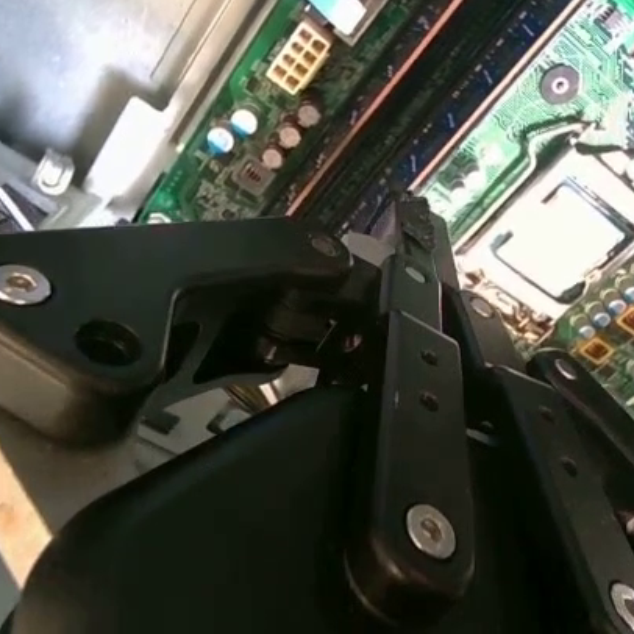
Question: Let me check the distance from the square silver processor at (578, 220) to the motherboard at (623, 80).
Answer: around 4.7 cm

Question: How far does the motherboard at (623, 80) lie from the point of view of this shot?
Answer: around 18.6 cm

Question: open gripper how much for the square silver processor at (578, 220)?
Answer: around 5.5 cm

